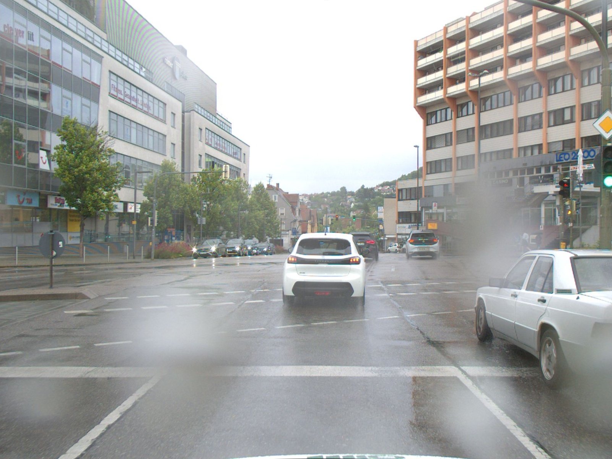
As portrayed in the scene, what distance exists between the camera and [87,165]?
4432 centimetres

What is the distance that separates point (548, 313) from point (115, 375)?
4640 millimetres

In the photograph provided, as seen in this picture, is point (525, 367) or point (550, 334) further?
point (525, 367)

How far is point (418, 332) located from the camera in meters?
9.47

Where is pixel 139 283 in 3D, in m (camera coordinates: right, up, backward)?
(-4.79, -1.48, -17.96)

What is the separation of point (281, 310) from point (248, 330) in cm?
219

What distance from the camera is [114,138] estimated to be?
58.4 m

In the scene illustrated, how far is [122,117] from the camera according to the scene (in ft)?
198

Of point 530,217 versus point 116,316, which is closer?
point 116,316

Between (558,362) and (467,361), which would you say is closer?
(558,362)

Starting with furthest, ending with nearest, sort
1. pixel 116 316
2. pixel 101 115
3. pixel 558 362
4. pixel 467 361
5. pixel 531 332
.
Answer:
pixel 101 115
pixel 116 316
pixel 467 361
pixel 531 332
pixel 558 362

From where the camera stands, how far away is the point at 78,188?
149 feet

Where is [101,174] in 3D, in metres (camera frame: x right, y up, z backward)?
(-14.46, 3.66, -44.05)

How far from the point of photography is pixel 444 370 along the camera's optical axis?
22.8 ft

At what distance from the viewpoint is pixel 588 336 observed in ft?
18.0

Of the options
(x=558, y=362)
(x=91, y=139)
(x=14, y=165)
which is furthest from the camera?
(x=91, y=139)

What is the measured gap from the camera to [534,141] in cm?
7755

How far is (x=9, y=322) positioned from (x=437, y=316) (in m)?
7.25

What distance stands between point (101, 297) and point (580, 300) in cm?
1120

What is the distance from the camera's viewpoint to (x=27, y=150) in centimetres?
4353

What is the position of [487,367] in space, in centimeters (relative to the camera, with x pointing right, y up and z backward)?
(208, -151, -704)

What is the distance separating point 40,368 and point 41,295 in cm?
679

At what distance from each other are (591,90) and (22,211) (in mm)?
60211
